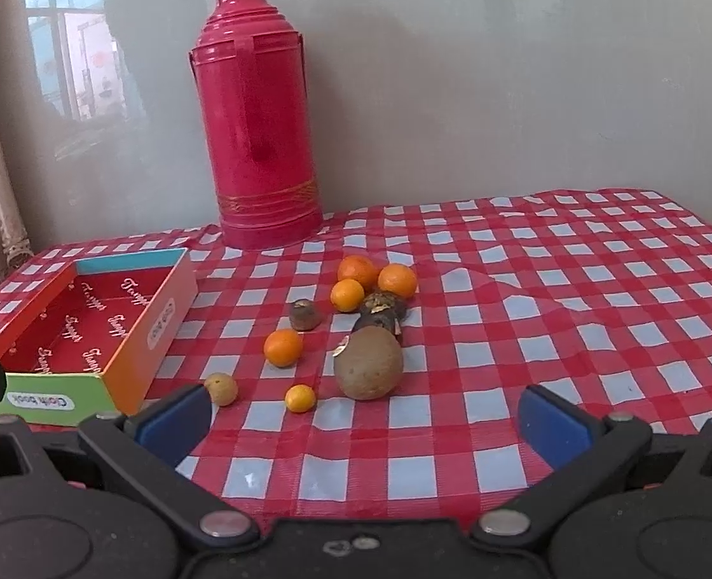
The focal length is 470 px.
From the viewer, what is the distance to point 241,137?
0.562 metres

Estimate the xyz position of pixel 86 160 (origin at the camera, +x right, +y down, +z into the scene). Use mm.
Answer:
(-486, -227, 729)

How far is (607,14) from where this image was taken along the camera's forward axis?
58.7cm

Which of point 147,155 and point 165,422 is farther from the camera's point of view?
point 147,155

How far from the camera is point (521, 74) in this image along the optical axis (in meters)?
0.647

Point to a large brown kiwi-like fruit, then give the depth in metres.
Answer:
(369, 362), 0.338 metres

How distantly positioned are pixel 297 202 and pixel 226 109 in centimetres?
15.7

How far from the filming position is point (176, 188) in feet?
2.464

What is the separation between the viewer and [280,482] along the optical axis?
0.942 ft

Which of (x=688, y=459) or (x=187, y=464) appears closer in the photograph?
(x=688, y=459)

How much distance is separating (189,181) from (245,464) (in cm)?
57.1

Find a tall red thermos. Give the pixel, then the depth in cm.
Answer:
(261, 118), 55.3 cm

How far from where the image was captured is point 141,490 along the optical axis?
6.3cm

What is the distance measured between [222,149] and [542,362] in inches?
18.21

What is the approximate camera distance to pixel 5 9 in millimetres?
591

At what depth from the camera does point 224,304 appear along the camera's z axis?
0.509 metres

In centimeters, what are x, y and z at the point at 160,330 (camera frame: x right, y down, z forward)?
(-18.4, 3.9, 41.8)

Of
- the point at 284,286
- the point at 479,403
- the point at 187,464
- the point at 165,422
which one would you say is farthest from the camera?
the point at 284,286

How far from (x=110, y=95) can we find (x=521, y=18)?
2.229ft
